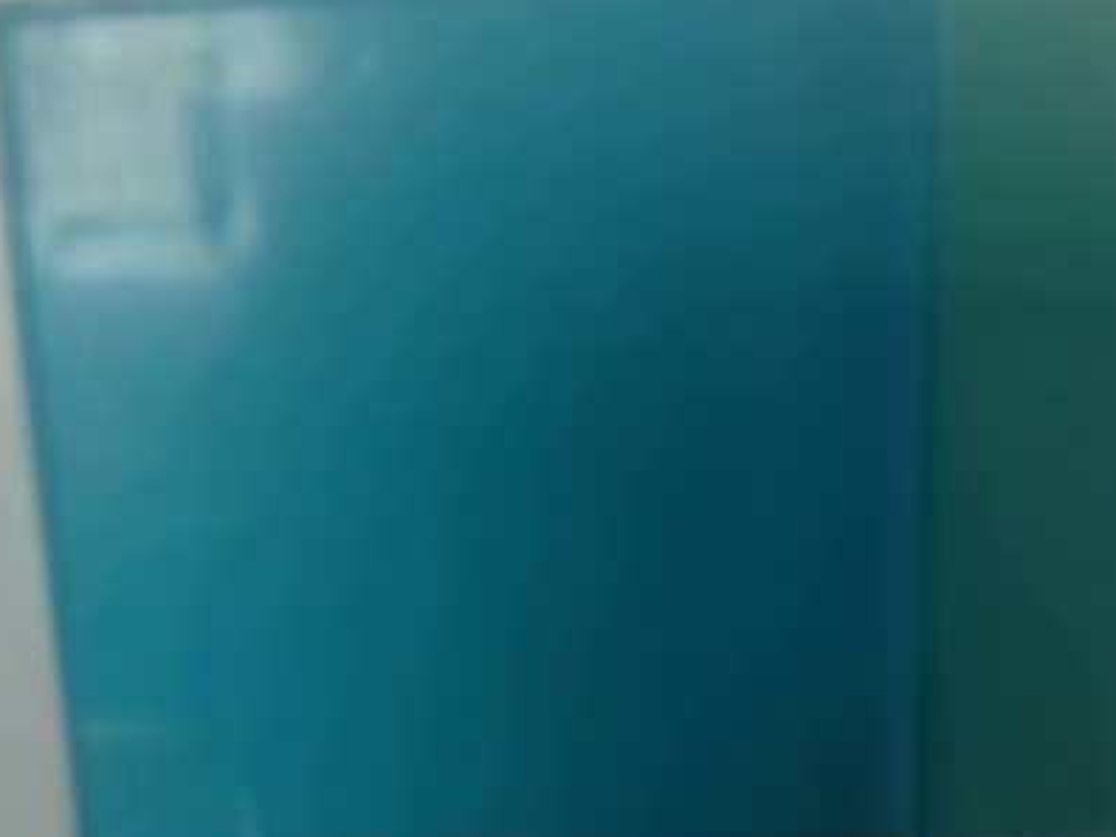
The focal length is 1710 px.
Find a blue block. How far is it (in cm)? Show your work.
Pixel: (472, 325)
Edge pixels: (36, 440), (920, 414)
Size in the image = sqrt((920 - 36)^2 + (440 - 414)^2) = 884 px
Physical size: about 4.3 cm
Depth = focal length * physical size / size in the image = 1710 * 4.3 / 884 = 8.3 cm
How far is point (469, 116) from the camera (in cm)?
8.1
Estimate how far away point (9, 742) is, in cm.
12.2
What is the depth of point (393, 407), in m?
0.084
